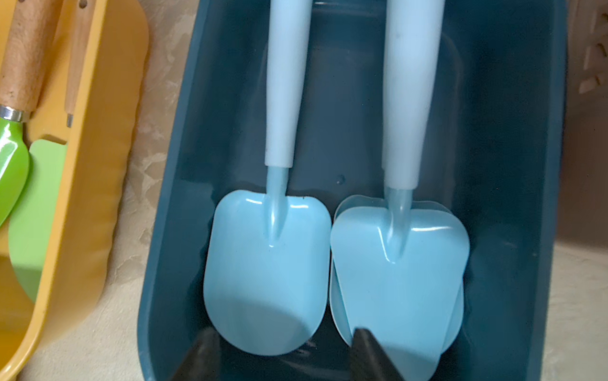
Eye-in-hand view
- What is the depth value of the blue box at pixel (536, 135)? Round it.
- 0.15 m.
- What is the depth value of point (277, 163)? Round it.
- 0.19 m.
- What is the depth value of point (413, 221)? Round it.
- 0.18 m.
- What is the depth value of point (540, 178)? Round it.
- 0.14 m.
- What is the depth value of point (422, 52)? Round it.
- 0.15 m.
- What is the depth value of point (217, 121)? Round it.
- 0.18 m.
